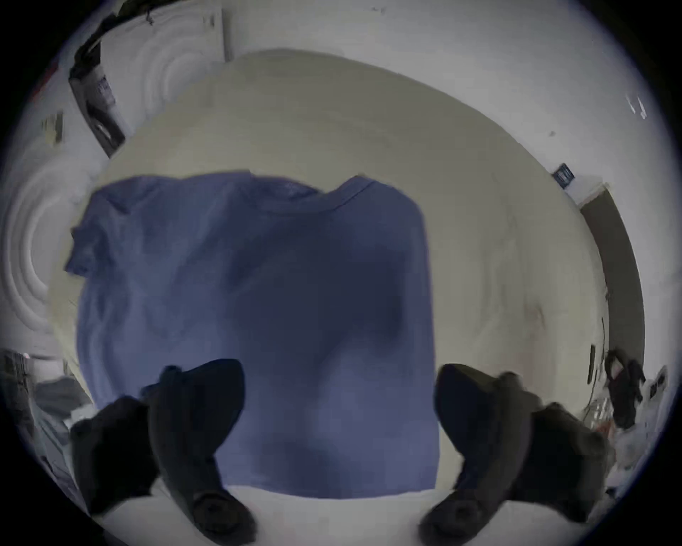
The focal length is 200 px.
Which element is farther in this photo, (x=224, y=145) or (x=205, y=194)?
(x=224, y=145)

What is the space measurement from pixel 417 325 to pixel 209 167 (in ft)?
1.019

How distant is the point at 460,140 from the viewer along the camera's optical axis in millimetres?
344

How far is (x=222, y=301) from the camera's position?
0.160 meters

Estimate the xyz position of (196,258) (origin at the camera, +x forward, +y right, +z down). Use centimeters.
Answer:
(16.3, -14.0, -1.5)

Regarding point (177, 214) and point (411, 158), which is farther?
point (411, 158)

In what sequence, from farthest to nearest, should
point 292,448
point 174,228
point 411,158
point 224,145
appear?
point 411,158 > point 224,145 > point 174,228 > point 292,448

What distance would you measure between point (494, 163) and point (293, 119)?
0.468 m

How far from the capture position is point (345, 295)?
18.4 cm

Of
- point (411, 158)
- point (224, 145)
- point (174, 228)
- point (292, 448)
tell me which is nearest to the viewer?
point (292, 448)

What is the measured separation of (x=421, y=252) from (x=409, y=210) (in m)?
0.055

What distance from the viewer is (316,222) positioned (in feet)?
0.648

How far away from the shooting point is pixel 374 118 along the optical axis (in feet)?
0.967

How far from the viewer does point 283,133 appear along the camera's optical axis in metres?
0.241

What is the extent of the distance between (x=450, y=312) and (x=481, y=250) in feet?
0.380

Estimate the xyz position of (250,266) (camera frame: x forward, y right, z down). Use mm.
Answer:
(175, -84, -7)

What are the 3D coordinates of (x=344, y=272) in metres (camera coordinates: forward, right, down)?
(0.190, 0.003, -0.001)

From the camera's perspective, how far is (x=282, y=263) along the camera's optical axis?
18.2cm

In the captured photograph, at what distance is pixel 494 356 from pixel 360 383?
0.620ft

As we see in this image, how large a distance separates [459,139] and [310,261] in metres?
0.451

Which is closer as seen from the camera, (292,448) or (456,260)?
(292,448)

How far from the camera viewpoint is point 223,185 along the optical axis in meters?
0.181

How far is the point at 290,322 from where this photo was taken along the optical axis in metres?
0.167
